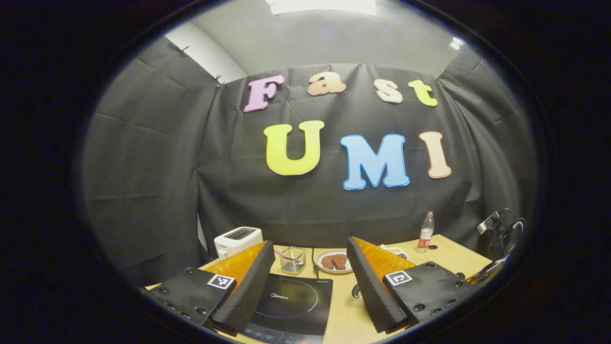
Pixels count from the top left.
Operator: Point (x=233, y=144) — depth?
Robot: approx. 907 mm
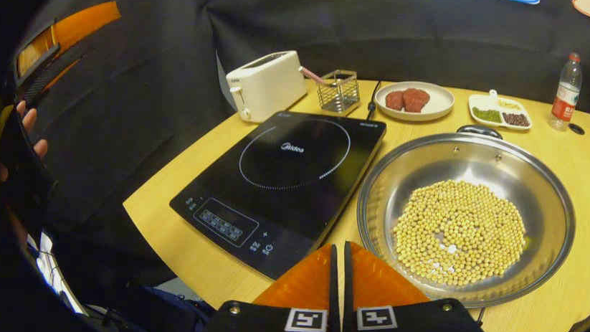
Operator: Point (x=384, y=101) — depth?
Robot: approx. 539 mm
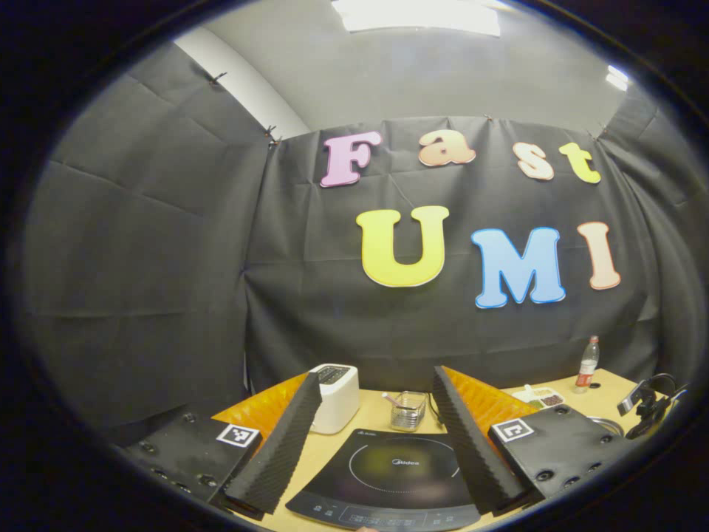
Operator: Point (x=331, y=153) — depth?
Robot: approx. 1095 mm
